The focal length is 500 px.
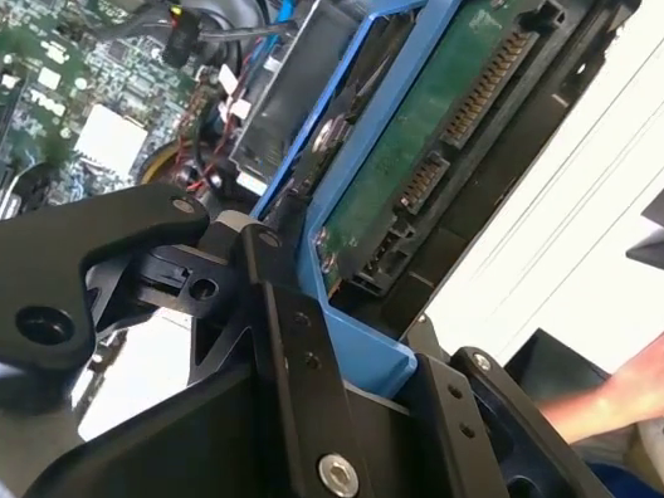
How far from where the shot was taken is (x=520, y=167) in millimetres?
107

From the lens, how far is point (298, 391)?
0.234 ft

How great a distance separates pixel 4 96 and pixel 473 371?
414 millimetres

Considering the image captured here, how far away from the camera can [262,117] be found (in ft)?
0.945

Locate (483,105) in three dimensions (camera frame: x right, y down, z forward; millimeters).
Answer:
(32, -30, 106)

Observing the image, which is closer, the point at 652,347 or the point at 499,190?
the point at 499,190

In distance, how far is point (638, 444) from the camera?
999 millimetres

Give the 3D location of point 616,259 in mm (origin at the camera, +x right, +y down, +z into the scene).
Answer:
(362, 14, 644)

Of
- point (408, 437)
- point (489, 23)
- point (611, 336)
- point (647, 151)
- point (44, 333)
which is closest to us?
point (44, 333)

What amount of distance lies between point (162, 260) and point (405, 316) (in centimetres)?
5.5

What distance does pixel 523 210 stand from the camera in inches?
19.12

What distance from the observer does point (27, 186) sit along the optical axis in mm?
362

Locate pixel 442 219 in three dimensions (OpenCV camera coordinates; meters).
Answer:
(0.024, -0.007, 0.111)

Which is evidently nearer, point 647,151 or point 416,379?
point 416,379

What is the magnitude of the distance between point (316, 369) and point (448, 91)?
69mm

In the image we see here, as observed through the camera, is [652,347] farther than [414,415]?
Yes

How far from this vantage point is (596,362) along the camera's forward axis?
72.1cm

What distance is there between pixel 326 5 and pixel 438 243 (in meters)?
0.198

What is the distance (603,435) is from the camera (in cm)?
98.8

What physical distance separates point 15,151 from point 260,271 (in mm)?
390

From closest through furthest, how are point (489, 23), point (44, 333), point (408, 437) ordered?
1. point (44, 333)
2. point (408, 437)
3. point (489, 23)

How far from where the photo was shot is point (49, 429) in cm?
6.0

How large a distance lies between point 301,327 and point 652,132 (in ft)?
1.637
